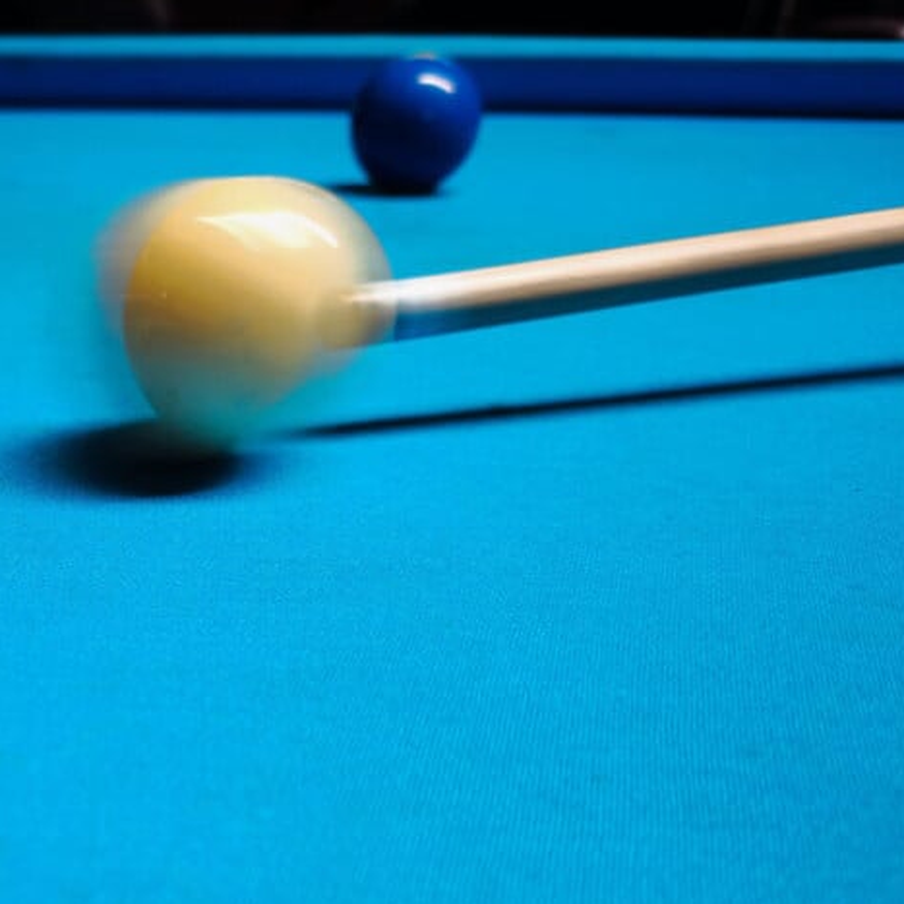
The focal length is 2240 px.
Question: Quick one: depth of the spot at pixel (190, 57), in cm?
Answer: About 97.1 cm.

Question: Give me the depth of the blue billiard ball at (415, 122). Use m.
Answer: About 0.763 m.

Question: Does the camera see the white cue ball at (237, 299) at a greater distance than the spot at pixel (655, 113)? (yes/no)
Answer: No.

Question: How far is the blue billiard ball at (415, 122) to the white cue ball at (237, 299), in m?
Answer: About 0.321 m.

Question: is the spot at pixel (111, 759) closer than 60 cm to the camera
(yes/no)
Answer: Yes.

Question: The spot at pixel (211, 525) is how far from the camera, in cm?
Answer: About 46.3 cm.

